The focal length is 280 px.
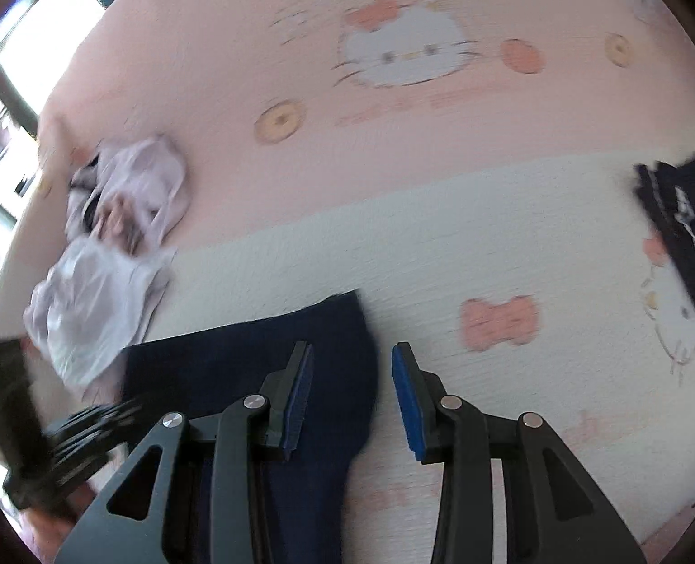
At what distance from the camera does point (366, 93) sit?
292 millimetres

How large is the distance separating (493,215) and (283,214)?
195 mm

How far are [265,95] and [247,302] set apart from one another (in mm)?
285

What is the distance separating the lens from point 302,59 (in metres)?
0.276

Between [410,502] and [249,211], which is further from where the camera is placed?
[249,211]

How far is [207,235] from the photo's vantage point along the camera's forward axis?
0.991 feet

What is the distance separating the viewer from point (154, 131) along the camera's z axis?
1.093 feet

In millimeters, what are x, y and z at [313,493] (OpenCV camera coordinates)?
(-22, 135, 141)

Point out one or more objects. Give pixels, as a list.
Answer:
- small dark folded garment [682, 229]

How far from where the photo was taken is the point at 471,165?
0.732ft

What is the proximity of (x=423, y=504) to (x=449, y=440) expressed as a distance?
0.104 metres

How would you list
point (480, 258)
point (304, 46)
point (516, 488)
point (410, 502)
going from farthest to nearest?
point (304, 46), point (480, 258), point (410, 502), point (516, 488)

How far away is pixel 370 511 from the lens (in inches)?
5.19

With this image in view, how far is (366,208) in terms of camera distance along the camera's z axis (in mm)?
238

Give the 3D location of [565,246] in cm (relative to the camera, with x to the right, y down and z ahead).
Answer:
(16.5, -2.7, 16.3)

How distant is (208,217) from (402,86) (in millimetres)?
294

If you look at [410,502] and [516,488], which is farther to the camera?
[410,502]

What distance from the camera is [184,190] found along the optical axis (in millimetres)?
367
